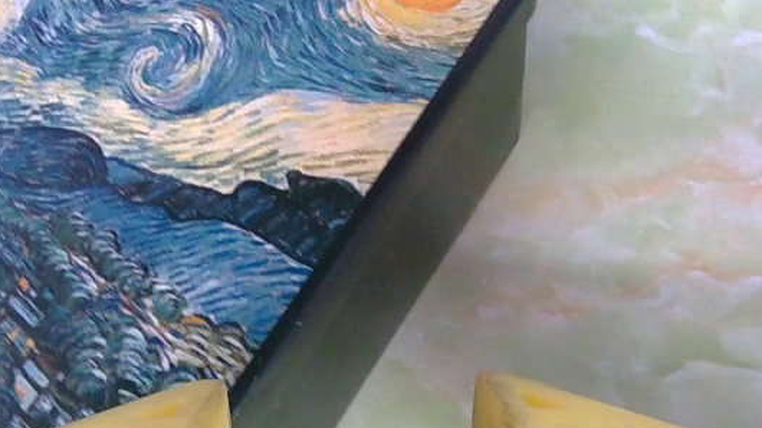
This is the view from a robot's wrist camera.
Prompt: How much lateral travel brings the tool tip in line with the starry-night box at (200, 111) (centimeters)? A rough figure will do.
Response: 4 cm left

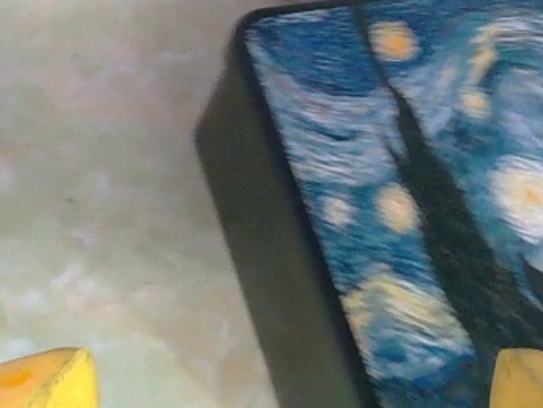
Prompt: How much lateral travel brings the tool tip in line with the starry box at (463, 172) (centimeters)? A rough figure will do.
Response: 6 cm right

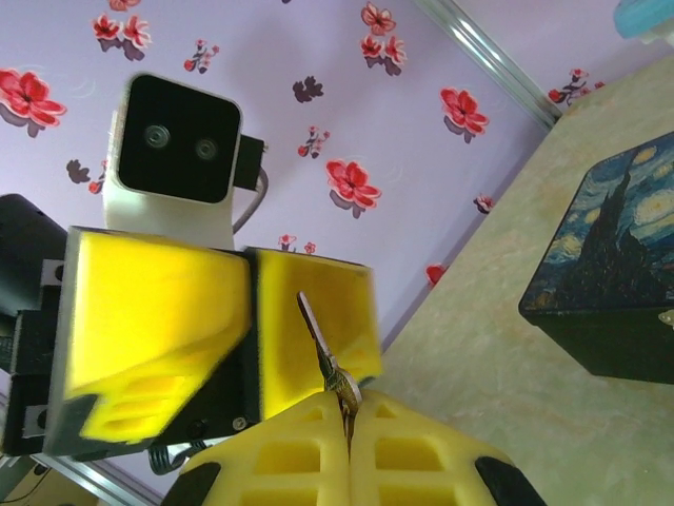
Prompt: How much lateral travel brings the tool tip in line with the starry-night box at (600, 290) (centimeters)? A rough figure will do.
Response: 17 cm right

